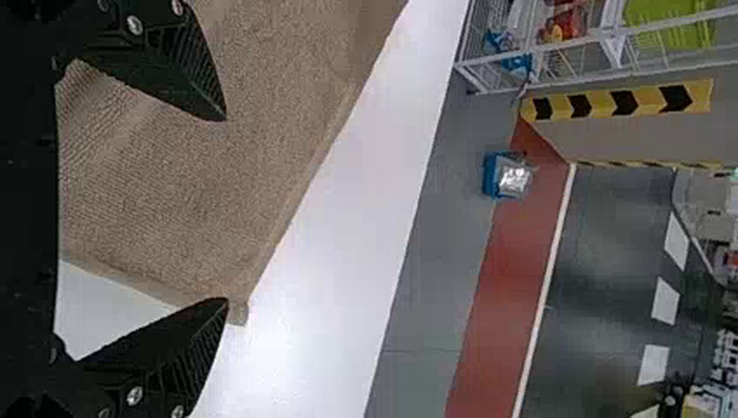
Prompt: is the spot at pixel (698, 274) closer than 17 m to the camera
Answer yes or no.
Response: yes

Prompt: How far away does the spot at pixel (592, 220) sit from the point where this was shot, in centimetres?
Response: 310.6 cm

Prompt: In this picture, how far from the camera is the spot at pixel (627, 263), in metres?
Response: 4.008 m

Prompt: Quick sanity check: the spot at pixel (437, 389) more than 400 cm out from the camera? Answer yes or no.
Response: no

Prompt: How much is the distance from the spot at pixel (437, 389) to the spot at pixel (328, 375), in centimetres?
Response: 172.2 cm

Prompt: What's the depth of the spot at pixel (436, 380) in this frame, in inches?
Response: 71.2 in

